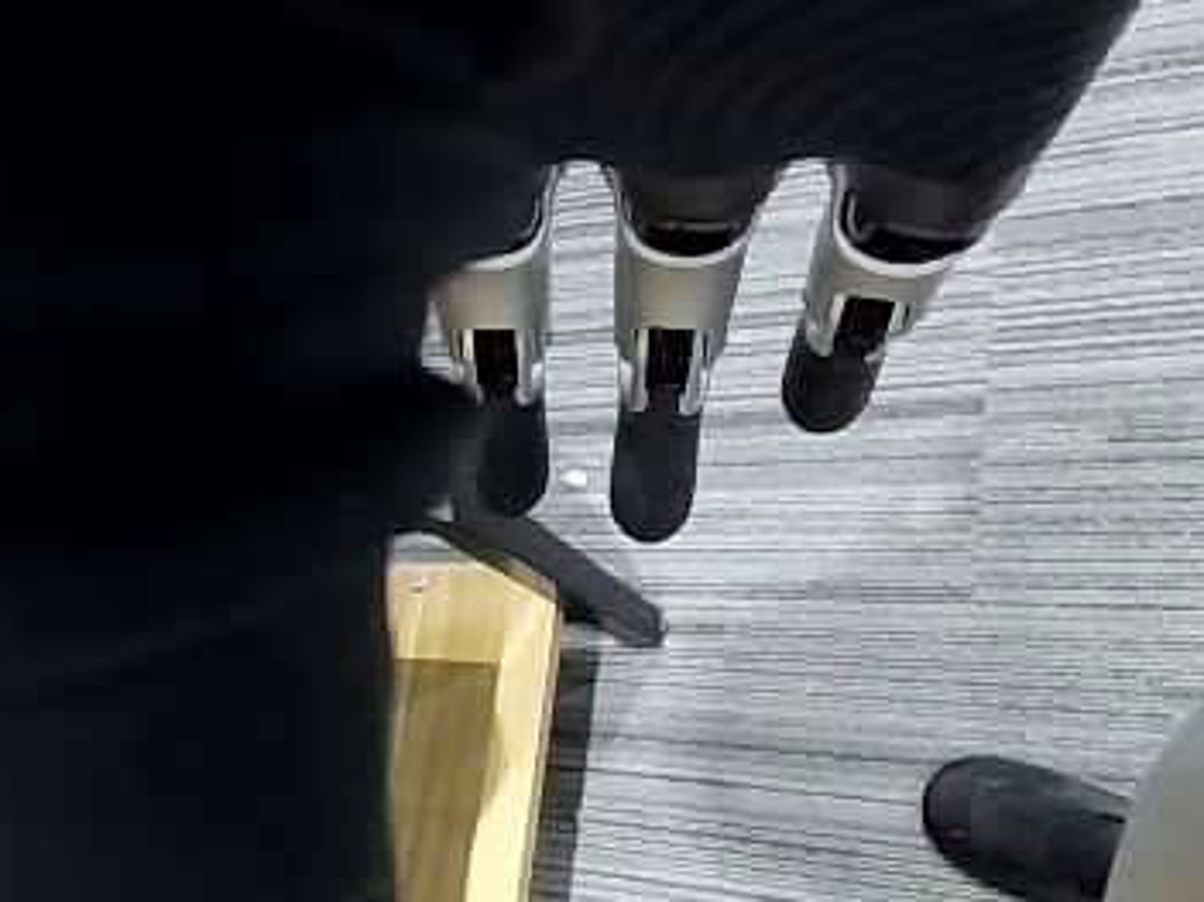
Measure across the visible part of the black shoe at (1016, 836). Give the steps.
True size ≈ 6.5 cm
Endpoints: (998, 891), (1039, 767)
Size in pixels = √((1039 − 998)² + (891 − 767)²) = 131 px
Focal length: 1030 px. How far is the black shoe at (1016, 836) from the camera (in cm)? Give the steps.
Distance = focal length × true size ÷ size in pixels = 1030 × 6.5 ÷ 131 = 51.1 cm
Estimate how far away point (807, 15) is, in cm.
6.4
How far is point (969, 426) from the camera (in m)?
0.593
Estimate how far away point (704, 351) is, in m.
0.153
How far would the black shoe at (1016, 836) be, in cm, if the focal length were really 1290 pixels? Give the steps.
Distance = focal length × true size ÷ size in pixels = 1290 × 6.5 ÷ 131 = 64.0 cm
